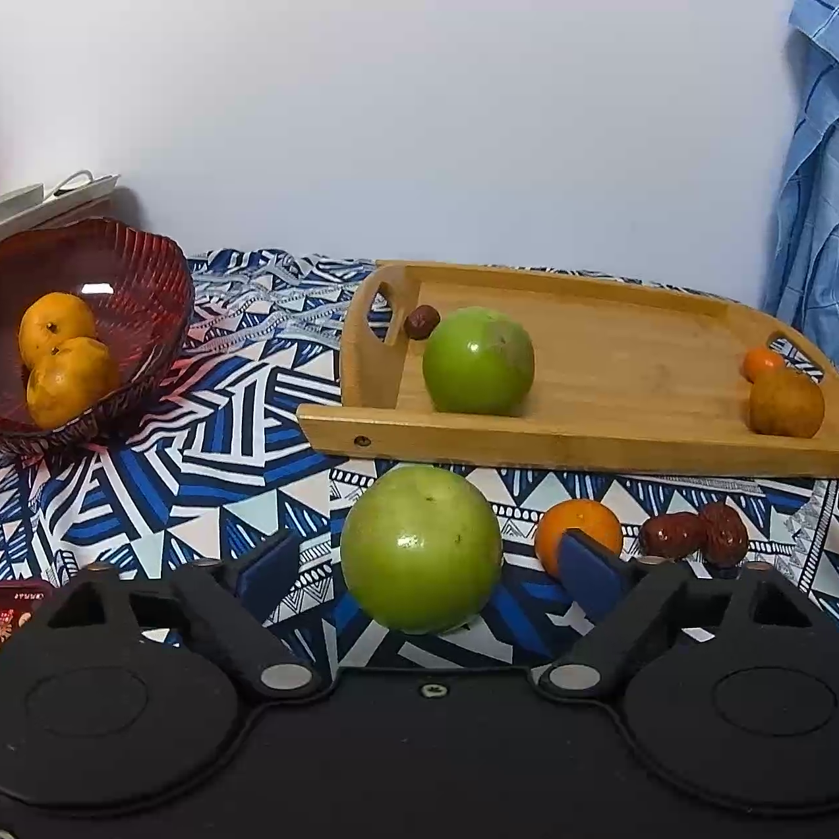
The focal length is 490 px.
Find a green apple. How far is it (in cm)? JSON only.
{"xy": [422, 536], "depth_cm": 14.3}
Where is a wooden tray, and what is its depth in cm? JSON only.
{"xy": [638, 382], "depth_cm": 30.3}
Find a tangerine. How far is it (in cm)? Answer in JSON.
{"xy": [587, 516], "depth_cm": 17.9}
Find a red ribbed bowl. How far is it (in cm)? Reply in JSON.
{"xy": [133, 278], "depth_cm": 31.5}
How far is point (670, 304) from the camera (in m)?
0.428
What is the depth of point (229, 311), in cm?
40.5
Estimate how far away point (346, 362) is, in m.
0.253
